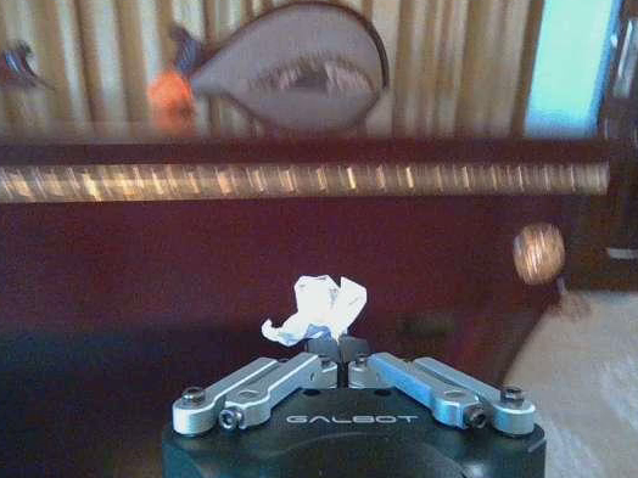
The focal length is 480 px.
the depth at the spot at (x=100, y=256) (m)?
0.34
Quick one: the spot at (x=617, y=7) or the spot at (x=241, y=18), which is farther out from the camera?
spot at (x=241, y=18)
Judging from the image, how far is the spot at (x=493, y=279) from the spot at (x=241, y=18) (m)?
2.15
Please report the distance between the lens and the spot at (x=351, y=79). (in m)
1.62
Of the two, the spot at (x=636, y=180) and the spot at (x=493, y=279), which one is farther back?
spot at (x=636, y=180)
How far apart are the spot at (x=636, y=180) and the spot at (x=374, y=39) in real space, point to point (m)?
1.11
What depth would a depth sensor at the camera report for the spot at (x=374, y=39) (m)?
1.84
